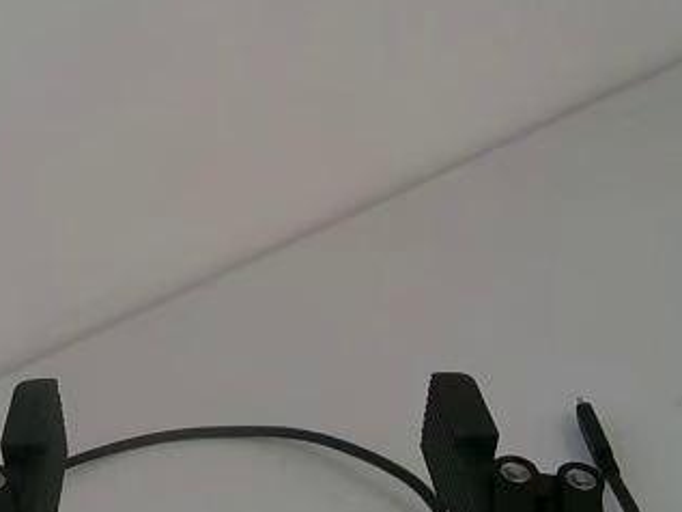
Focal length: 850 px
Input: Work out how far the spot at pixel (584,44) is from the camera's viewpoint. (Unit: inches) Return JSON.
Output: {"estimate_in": 26.8}
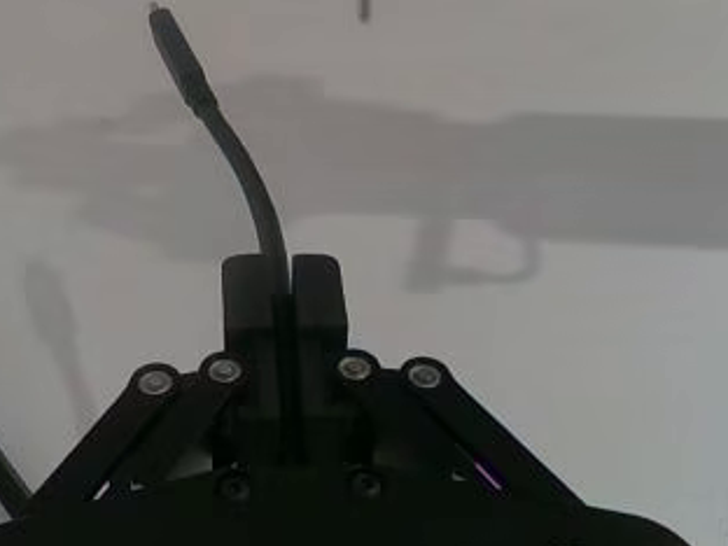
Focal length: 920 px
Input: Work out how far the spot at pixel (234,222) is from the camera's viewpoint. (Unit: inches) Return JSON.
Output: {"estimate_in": 12.6}
